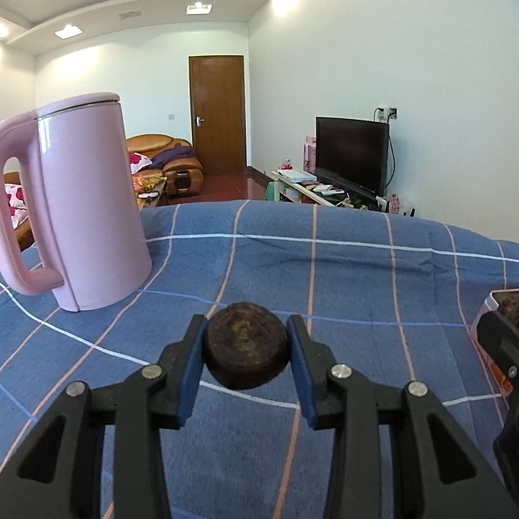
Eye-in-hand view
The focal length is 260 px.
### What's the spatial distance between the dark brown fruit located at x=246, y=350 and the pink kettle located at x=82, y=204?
approximately 0.202 m

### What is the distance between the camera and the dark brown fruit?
approximately 0.097 m

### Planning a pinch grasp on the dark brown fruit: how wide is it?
approximately 0.036 m

